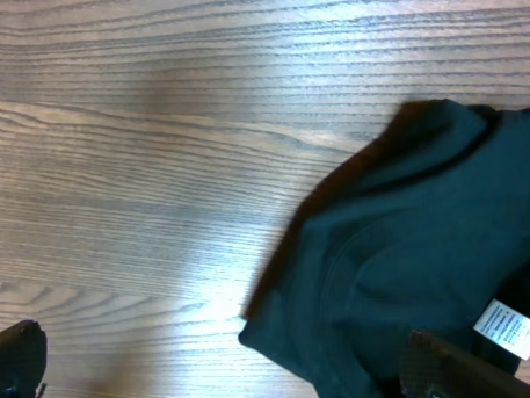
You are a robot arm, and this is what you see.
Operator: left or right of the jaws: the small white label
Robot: Right
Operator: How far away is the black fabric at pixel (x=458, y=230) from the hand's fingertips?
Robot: 26.0 cm
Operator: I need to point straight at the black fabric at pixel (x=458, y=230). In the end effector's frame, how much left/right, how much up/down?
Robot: Right: 17.7 cm and down: 6.7 cm
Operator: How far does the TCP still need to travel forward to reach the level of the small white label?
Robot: 15.8 cm
